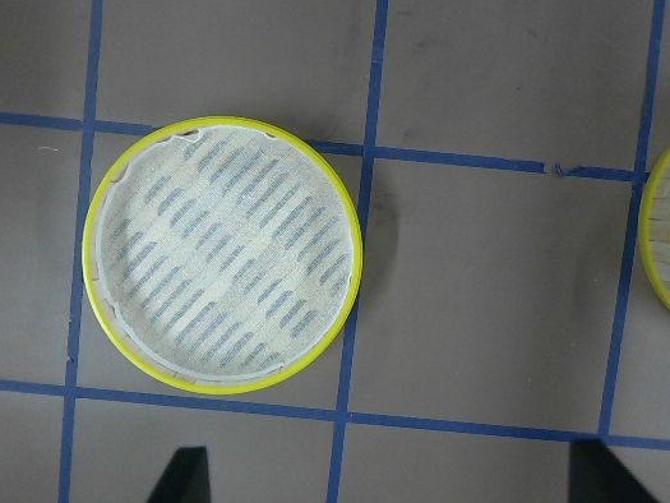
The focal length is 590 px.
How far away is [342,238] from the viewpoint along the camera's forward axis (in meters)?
0.490

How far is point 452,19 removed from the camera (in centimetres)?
49.8

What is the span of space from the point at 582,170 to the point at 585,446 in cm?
41.9

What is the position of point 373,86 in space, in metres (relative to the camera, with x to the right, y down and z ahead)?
(0.033, -0.143, 0.505)

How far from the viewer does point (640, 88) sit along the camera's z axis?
0.503 m

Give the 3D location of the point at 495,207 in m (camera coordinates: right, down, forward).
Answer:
(0.141, -0.039, 0.514)

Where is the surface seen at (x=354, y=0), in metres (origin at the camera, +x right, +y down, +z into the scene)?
(0.016, -0.214, 0.498)

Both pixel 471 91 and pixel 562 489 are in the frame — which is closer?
pixel 471 91

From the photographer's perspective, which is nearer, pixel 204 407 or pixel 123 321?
pixel 123 321

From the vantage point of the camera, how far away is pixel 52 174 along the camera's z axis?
20.36 inches

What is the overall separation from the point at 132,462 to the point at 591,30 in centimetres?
55.9

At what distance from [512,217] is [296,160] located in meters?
0.195

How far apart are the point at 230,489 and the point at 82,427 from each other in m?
0.145

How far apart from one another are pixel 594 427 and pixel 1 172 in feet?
1.881

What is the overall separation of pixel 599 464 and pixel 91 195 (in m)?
0.482

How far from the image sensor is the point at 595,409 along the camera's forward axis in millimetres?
532

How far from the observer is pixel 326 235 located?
1.611 ft

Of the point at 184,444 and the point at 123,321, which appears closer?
the point at 123,321

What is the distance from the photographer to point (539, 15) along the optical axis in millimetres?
497

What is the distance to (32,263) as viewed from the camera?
52.6 cm

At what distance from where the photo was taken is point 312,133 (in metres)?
0.509
